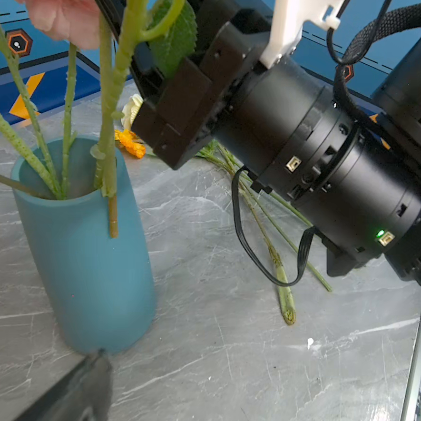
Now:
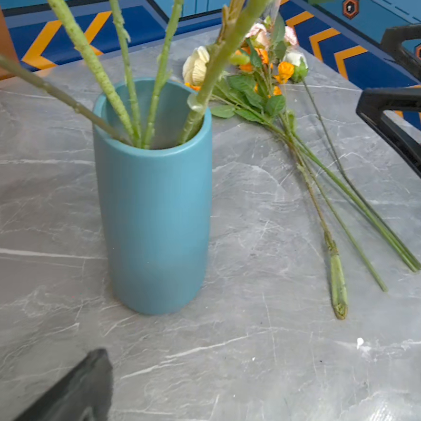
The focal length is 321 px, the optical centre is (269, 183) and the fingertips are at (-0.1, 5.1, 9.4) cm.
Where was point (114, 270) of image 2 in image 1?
[60, 320]
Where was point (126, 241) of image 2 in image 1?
[64, 287]
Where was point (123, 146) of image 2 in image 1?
[43, 201]
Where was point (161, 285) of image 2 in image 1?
[109, 325]
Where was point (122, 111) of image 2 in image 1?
[42, 169]
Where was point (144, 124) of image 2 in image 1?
[60, 179]
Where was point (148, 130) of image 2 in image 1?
[64, 183]
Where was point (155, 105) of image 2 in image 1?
[66, 162]
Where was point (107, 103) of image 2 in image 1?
[25, 165]
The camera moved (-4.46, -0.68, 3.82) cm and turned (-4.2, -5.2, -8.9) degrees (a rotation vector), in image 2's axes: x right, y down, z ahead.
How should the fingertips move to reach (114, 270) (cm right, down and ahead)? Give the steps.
In image 1: (60, 320)
Lens distortion: small
Without the rotation = (60, 320) rotated by (4.2, 5.2, 8.9) degrees = (88, 258)
Shift in x = 88 - 114 = -26 px
Pixels from centre = 88 - 269 = -181 px
Depth = (focal length · move right - pixels from centre · move ahead) / shift = (321 · (-4.46) - (-181) · 3.82) / (-26) = (-1431.66 - (-691.42)) / (-26) = -740.24 / (-26) = 28.5 cm
Right of the camera ≈ -13.6 cm
Down from the camera ≈ 7.3 cm
Offset = (right, down, depth) - fingertips = (-13.6, 7.3, 28.5) - (-0.1, 5.1, 9.4) = (-13.5, 2.2, 19.1) cm
Between the fingers? no
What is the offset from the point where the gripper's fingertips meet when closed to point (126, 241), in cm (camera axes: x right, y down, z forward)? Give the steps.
In image 1: (64, 287)
Lens distortion: small
Without the rotation = (64, 287) rotated by (4.2, 5.2, 8.9) degrees = (95, 229)
Shift in x = 95 - 126 = -31 px
Pixels from centre = 95 - 269 = -174 px
Depth = (focal length · move right - pixels from centre · move ahead) / shift = (321 · (-4.46) - (-174) · 3.82) / (-31) = (-1431.66 - (-664.68)) / (-31) = -766.98 / (-31) = 24.7 cm
Right of the camera ≈ -10.9 cm
Down from the camera ≈ 4.2 cm
Offset = (right, down, depth) - fingertips = (-10.9, 4.2, 24.7) - (-0.1, 5.1, 9.4) = (-10.8, -0.9, 15.3) cm
Between the fingers? no
